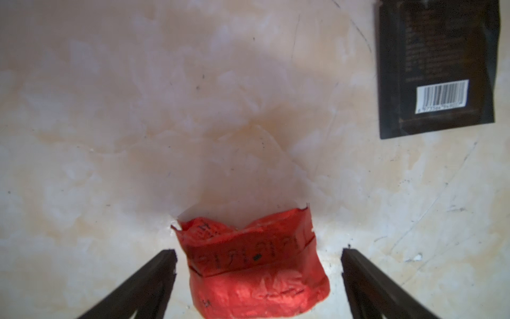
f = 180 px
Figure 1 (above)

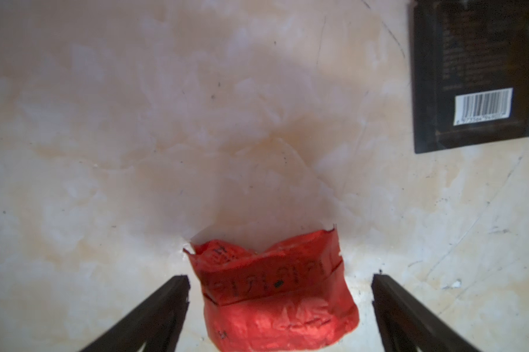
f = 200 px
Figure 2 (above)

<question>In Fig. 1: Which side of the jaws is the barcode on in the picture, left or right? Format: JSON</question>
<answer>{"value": "right"}</answer>
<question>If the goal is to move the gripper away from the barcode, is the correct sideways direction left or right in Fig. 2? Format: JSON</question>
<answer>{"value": "left"}</answer>
